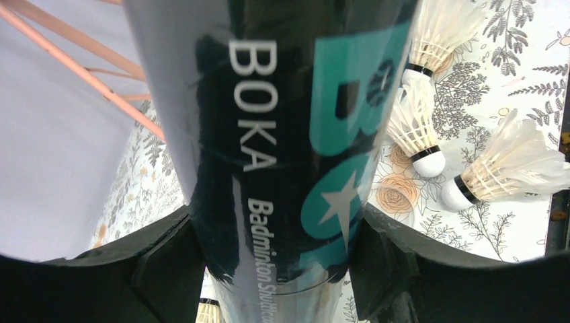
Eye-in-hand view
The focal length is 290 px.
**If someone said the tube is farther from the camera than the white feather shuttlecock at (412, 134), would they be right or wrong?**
wrong

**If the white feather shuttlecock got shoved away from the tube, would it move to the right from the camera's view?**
yes

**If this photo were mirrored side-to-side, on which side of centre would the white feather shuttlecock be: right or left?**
left

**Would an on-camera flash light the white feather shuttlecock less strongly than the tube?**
yes

